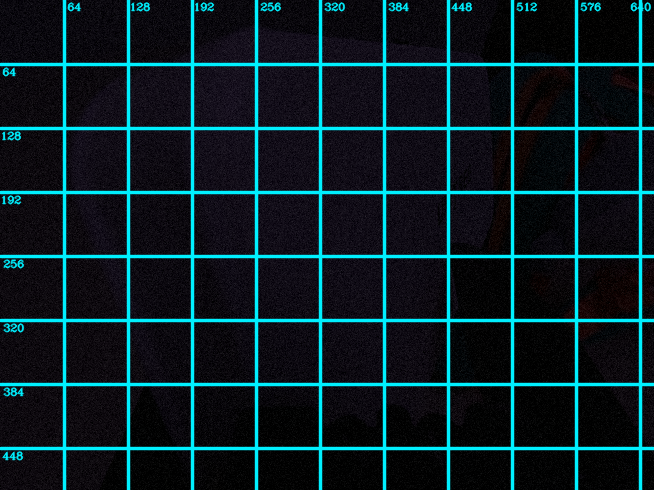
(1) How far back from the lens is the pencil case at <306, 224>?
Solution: ~2.8 in
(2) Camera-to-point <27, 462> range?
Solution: ~10.0 in
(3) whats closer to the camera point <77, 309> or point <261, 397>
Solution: Point <261, 397>
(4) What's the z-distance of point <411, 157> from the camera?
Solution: ~4.3 in
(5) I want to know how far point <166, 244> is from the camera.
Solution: ~2.6 in
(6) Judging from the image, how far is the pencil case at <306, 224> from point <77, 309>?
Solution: ~13.8 in
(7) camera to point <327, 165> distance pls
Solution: ~3.0 in
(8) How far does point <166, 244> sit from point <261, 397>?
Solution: ~1.2 in
